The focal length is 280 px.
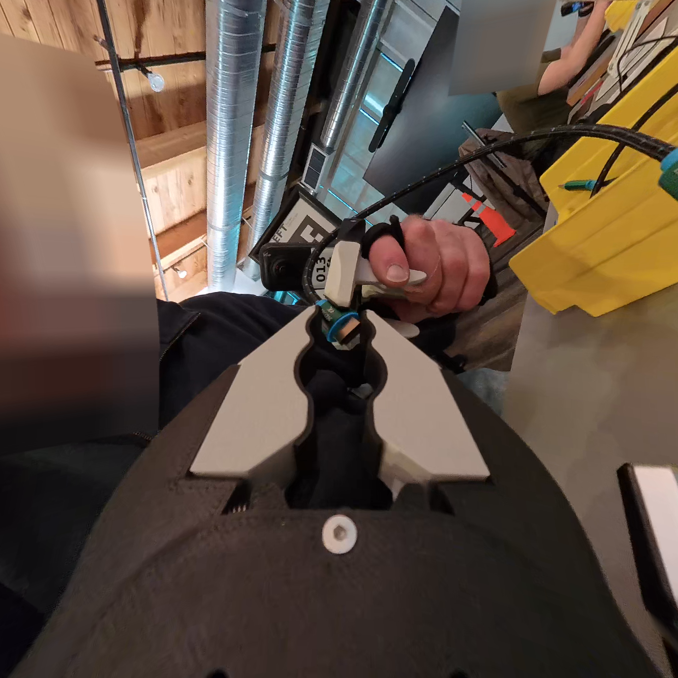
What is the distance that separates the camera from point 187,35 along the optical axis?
2.457m

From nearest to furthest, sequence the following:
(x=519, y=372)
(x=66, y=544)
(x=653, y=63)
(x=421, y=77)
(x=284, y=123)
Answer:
(x=66, y=544), (x=519, y=372), (x=653, y=63), (x=421, y=77), (x=284, y=123)

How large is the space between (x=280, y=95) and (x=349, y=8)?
1.763m

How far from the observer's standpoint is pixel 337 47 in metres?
3.758

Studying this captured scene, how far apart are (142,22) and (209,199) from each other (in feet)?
4.689

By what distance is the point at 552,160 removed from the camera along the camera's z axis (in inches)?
64.35

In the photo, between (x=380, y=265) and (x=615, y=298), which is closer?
(x=380, y=265)

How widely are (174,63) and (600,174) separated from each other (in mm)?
3481

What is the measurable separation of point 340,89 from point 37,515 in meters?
5.017

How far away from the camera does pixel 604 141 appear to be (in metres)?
0.321

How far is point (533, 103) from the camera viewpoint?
1.528m

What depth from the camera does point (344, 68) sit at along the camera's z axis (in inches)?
144.28

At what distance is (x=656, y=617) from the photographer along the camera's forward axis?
0.222 ft

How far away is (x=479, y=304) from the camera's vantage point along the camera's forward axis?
23.0 centimetres

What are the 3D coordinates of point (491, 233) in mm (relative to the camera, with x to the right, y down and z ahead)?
(1988, -1374, 3720)

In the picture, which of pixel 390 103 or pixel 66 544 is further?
pixel 390 103

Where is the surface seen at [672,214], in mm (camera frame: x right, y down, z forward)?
(229, -85, 195)

